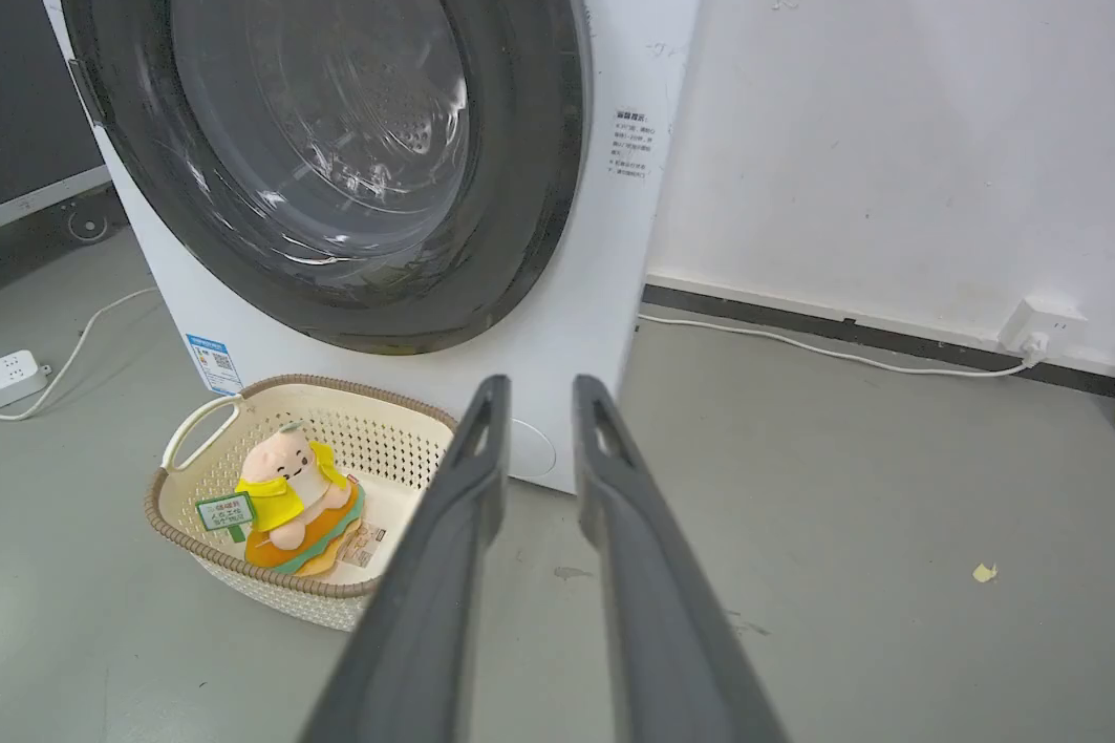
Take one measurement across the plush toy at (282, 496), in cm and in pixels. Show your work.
Actual size ≈ 13.3 cm
Endpoints: (242, 473), (345, 534)
Apparent size = √((345 − 242)² + (534 − 473)²) = 120 px
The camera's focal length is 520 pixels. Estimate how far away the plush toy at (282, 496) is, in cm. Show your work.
Distance = focal length × actual size ÷ apparent size = 520 × 13.3 ÷ 120 = 57.6 cm
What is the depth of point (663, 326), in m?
1.02
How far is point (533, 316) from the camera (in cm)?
51.2
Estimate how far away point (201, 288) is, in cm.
64.3
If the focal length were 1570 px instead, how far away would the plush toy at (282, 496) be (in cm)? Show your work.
Distance = focal length × actual size ÷ apparent size = 1570 × 13.3 ÷ 120 = 174.0 cm
